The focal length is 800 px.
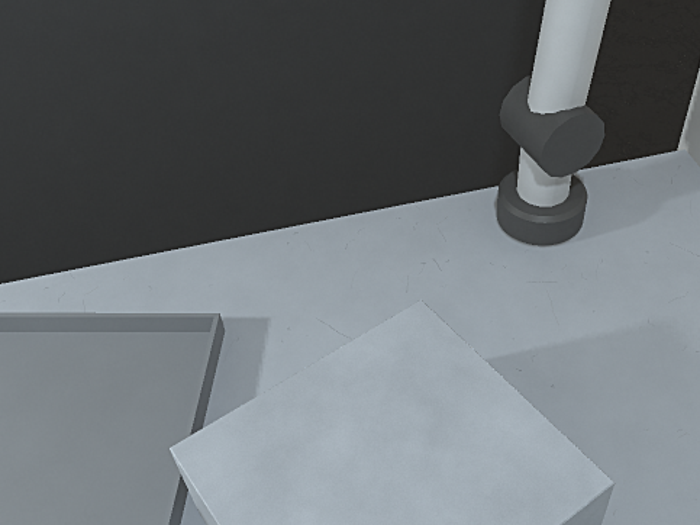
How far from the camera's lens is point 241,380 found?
62.9 centimetres

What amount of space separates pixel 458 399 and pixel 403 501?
7.7cm

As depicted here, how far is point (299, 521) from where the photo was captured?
448mm

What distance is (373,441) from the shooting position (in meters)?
0.480

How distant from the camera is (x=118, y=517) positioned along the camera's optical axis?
552mm

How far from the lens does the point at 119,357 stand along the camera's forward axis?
65.2cm

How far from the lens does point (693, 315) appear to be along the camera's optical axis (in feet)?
2.089

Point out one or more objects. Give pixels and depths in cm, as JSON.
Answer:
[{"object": "box", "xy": [394, 490], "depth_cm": 45.6}]

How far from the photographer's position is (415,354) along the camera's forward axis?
0.524 meters

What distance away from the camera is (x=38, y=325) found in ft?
2.205

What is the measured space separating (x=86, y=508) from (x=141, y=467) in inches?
1.74

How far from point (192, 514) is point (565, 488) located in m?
0.258

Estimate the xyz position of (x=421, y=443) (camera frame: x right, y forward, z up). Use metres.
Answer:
(0.043, 0.476, -0.108)

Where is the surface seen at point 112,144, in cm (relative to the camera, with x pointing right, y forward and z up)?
(-29.3, 101.5, 14.5)
